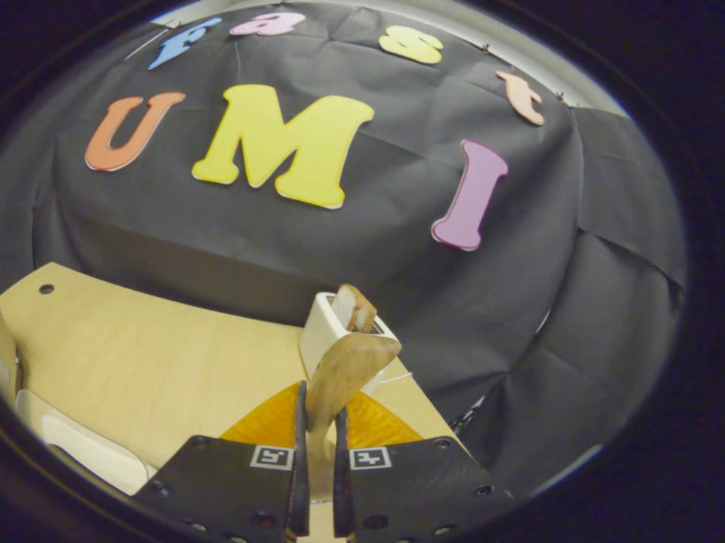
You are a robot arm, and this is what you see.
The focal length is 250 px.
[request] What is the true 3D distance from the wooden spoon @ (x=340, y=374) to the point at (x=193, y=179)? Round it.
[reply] 22 in
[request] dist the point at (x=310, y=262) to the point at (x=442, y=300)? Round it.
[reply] 14 in
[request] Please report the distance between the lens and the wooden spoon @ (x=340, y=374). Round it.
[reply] 4 in
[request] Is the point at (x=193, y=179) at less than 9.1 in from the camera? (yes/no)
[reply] No
